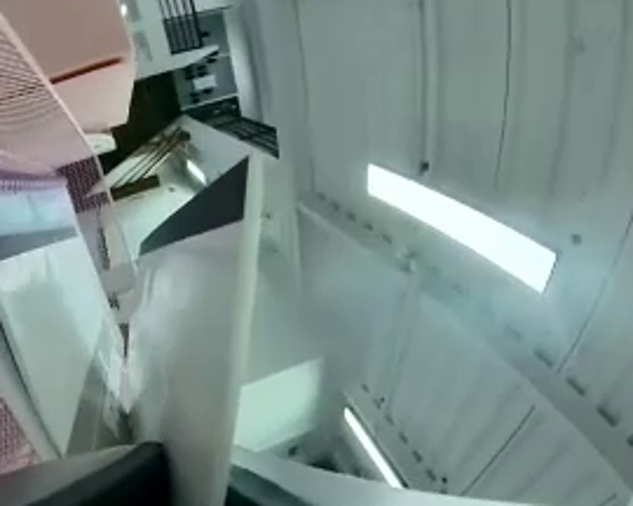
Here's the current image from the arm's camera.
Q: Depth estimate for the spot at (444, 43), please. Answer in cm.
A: It's 190.4 cm away.
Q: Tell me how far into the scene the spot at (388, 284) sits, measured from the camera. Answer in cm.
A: The camera is 316.0 cm from the spot at (388, 284).
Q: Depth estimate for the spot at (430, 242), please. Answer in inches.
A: I'd say 102.1 in.
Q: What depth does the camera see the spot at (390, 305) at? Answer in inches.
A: Around 126.9 in.
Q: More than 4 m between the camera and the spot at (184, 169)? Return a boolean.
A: True
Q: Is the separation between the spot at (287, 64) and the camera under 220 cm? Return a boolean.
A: False
